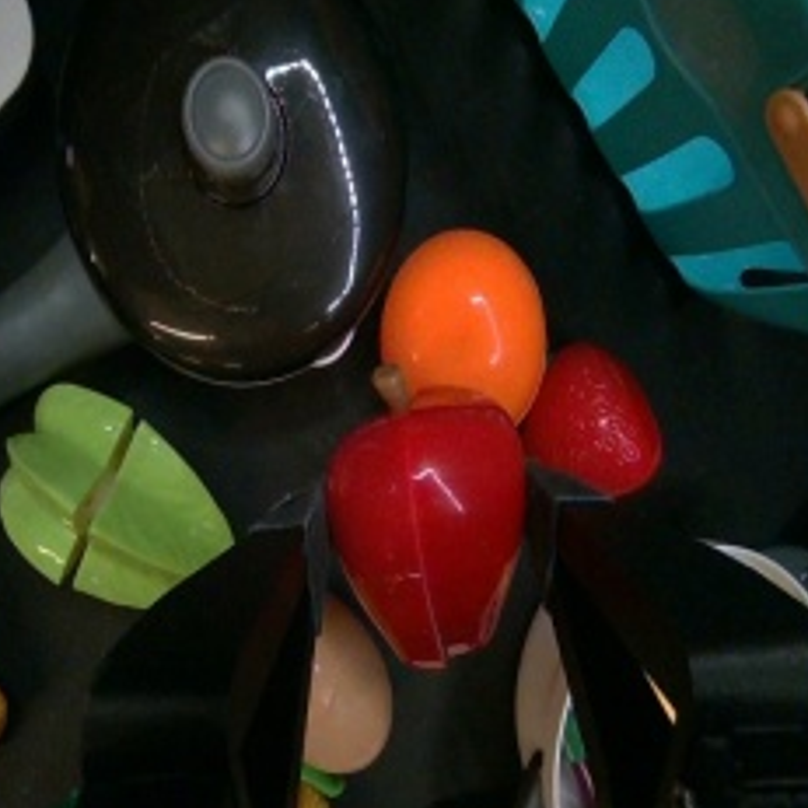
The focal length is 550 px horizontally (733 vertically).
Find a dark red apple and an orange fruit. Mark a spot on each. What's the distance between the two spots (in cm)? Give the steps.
Dark red apple: pixel (424, 501), depth ≈ 11.9 cm
Orange fruit: pixel (463, 309), depth ≈ 18.6 cm
Offset across the image ≈ 4.6 cm
Depth offset = 18.6 − 11.9 = 6.7 cm
Distance = √(offset across the image² + depth offset²) = √(4.6² + 6.7²) = 8.1 cm
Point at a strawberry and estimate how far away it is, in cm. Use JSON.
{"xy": [589, 421], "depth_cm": 20.2}
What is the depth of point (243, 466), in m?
0.222
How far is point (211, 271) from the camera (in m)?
0.180
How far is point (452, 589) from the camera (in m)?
0.121
